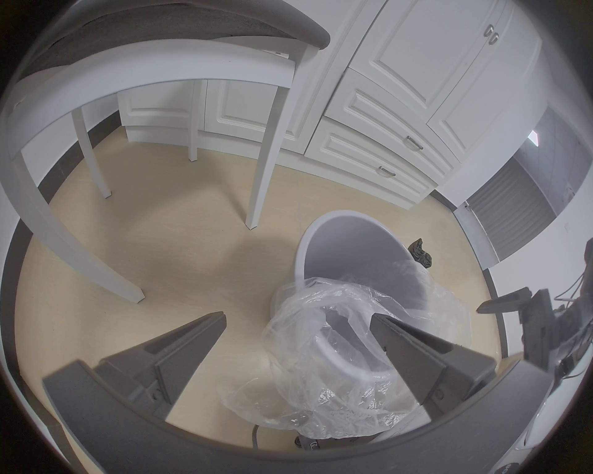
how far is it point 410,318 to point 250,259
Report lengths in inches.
~14.1 inches
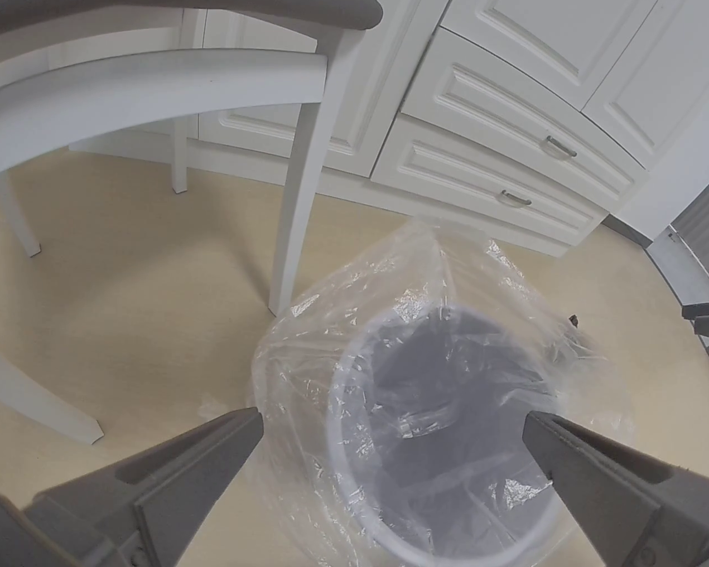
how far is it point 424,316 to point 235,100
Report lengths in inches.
~9.3 inches
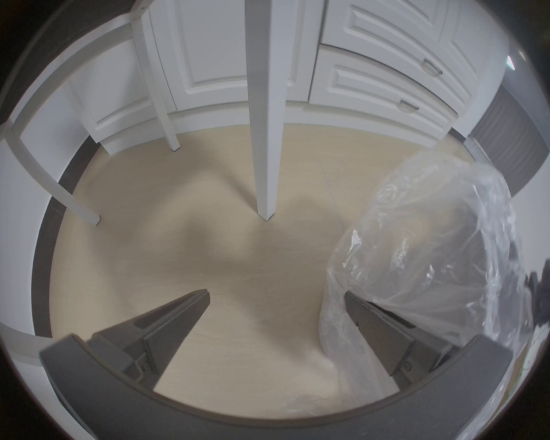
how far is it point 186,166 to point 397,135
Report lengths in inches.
~32.9 inches
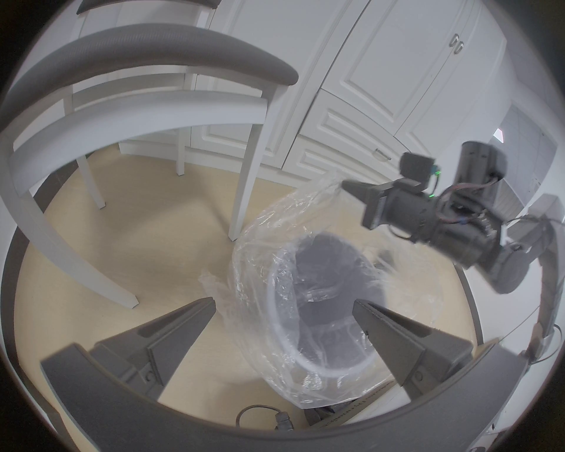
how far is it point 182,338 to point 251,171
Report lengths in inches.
~10.9 inches
